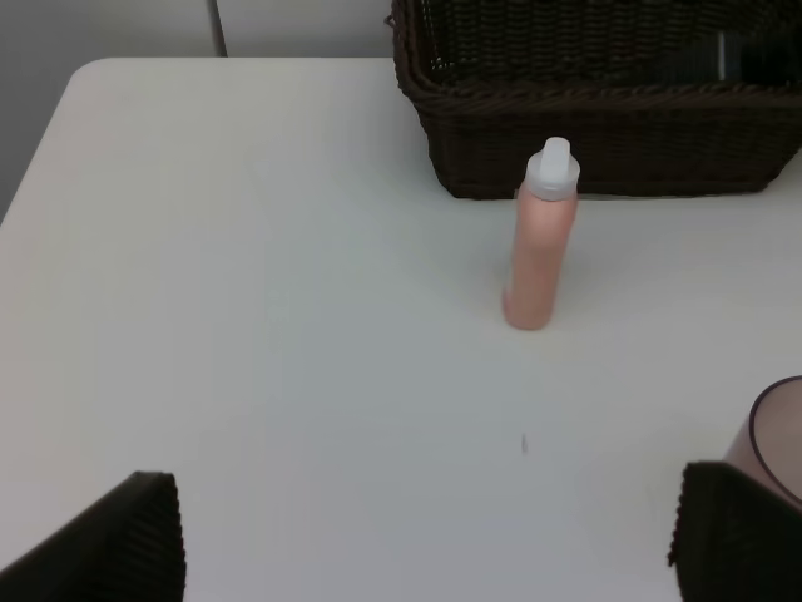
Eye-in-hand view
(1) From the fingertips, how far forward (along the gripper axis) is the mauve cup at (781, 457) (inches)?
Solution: 6.9 inches
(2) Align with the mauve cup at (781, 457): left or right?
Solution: Right
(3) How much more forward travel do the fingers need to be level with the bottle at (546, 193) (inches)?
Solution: 11.1 inches
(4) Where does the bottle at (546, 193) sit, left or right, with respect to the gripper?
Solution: Right
